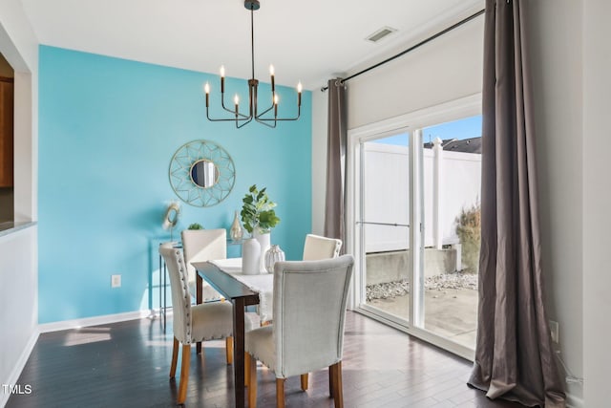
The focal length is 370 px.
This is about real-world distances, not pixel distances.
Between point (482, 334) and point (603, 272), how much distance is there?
34.1 inches

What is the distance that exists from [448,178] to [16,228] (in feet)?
10.6

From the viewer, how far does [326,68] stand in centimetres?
406

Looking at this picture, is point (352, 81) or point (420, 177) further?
point (352, 81)

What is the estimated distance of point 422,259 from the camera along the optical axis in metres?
3.39

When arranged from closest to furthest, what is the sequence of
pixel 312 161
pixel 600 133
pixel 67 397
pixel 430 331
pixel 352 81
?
pixel 600 133 → pixel 67 397 → pixel 430 331 → pixel 352 81 → pixel 312 161

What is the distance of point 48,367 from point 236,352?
1.70 m

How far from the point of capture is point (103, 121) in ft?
12.1

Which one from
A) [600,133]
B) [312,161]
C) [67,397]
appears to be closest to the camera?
[600,133]

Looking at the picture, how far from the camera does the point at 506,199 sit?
2.34m

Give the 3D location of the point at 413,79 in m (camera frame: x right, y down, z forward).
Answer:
(0.96, -1.11, 3.31)

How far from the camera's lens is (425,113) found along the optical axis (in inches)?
126

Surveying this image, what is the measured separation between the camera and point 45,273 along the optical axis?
11.3 feet

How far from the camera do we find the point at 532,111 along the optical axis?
222 cm

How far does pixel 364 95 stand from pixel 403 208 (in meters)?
1.28

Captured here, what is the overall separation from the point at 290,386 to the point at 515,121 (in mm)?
2239

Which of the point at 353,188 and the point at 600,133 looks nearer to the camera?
the point at 600,133

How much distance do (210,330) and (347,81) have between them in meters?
3.00

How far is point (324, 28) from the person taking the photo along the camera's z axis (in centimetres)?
313

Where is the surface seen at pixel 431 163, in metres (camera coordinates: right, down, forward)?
(1.13, -0.36, 3.34)

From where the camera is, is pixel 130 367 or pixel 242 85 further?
pixel 242 85

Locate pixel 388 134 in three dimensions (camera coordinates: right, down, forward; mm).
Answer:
(835, -704, 3762)

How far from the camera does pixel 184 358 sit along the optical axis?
223 cm
